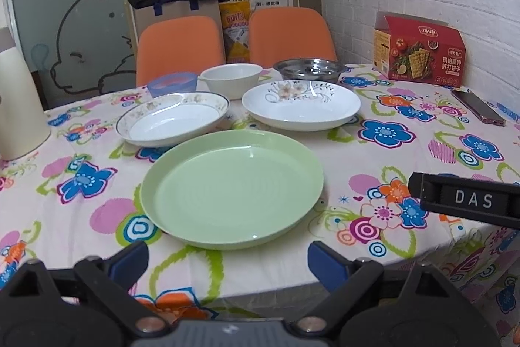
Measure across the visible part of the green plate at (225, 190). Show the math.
Physical size ≈ 17.4 cm
Edge pixels: (140, 196), (322, 182)
Size in the image = sqrt((322 - 140)^2 + (196 - 182)^2) = 183 px
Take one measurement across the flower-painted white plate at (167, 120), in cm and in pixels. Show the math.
Physical size ≈ 16.8 cm
Edge pixels: (123, 138), (225, 97)
Size in the image = sqrt((225 - 123)^2 + (138 - 97)^2) = 110 px
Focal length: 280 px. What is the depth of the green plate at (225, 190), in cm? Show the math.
Distance from the camera = focal length * physical size / size in the image = 280 * 17.4 / 183 = 26.6 cm
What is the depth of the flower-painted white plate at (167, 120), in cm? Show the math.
Distance from the camera = focal length * physical size / size in the image = 280 * 16.8 / 110 = 42.8 cm
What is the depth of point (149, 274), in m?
0.203
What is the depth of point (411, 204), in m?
0.230
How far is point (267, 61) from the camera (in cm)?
102.7
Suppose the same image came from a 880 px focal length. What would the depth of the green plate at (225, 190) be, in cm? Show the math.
Distance from the camera = focal length * physical size / size in the image = 880 * 17.4 / 183 = 83.7 cm
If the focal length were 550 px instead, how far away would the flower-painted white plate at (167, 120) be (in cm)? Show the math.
Distance from the camera = focal length * physical size / size in the image = 550 * 16.8 / 110 = 84.0 cm
